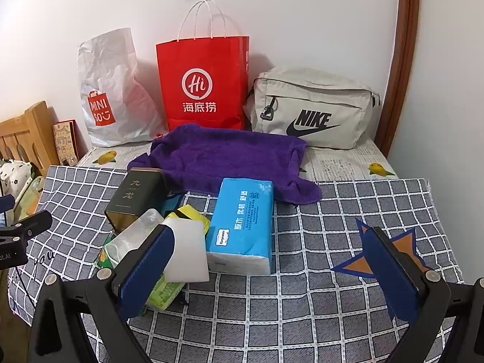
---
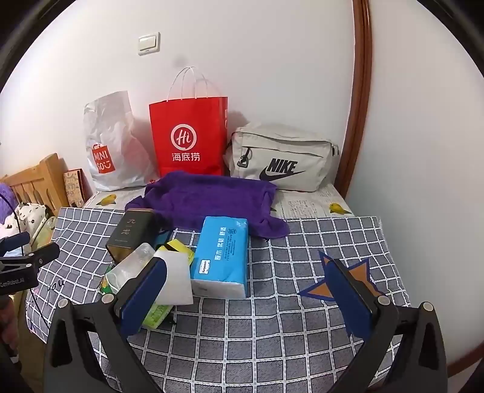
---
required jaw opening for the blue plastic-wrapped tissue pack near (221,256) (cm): 9
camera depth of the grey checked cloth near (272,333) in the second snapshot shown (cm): 23
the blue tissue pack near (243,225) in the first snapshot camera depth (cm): 30
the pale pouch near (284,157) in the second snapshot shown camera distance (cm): 55
